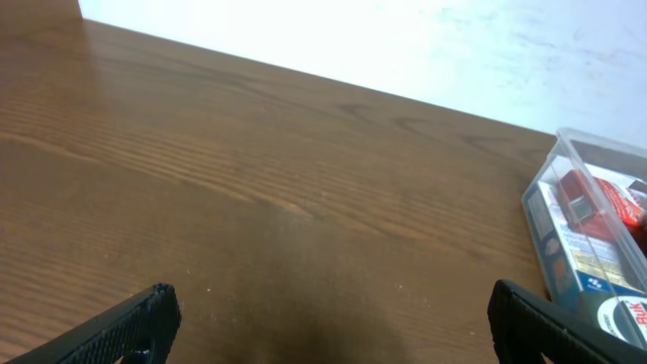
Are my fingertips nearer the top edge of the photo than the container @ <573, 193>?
No.

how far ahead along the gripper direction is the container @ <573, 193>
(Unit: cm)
Looking down the gripper's axis, the fingertips are behind the container @ <573, 193> by 22.8 cm.

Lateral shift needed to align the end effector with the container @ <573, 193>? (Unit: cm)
The side offset from the fingertips to the container @ <573, 193> works out to 25.7 cm right.

